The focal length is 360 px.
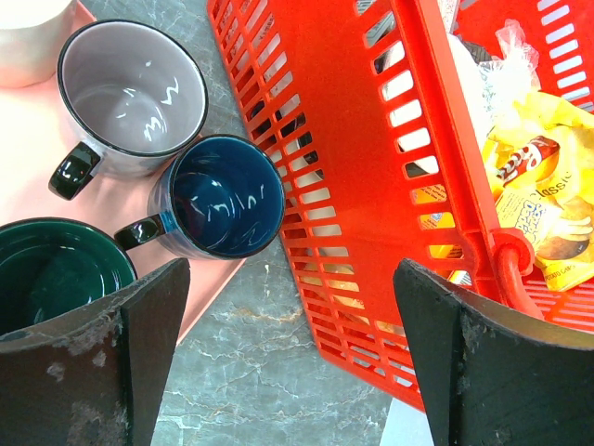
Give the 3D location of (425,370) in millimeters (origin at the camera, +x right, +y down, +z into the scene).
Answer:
(42, 47, 117)

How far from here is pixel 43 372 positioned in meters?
0.065

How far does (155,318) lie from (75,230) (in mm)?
127

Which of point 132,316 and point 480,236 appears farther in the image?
point 480,236

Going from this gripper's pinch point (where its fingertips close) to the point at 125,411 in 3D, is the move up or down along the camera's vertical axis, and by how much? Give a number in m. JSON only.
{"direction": "down", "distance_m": 0.032}

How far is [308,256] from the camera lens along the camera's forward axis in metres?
0.330

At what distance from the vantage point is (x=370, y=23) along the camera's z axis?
0.197m

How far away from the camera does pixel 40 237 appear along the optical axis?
0.705ft

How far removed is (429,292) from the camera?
0.370 ft

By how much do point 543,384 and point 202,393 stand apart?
0.306 m

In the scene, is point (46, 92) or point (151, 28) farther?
point (46, 92)

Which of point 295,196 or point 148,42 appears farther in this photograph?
point 295,196

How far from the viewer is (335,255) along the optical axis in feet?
0.976

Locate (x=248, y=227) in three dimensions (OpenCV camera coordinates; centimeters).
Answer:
(-4.0, 0.2, 30.8)

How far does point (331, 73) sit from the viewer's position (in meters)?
0.235

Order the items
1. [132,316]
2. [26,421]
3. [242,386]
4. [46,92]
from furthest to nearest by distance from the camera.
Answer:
[242,386], [46,92], [132,316], [26,421]

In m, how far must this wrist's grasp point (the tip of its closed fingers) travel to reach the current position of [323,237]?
0.155

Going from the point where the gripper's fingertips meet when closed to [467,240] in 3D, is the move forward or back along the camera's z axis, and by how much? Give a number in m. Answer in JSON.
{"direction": "forward", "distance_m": 0.028}

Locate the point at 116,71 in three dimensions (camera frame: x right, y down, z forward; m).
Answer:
(-0.131, -0.112, 0.263)

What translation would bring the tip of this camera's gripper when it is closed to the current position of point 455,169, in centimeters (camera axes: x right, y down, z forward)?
(7.8, -4.4, 2.4)

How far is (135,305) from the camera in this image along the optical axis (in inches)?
3.98

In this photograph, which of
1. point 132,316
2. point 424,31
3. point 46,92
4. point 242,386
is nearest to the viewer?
point 132,316

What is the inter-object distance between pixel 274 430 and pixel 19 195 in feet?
0.972

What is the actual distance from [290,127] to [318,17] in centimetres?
9.0

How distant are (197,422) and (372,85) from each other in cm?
29.7

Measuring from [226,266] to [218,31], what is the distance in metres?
0.223

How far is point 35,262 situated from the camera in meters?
0.243
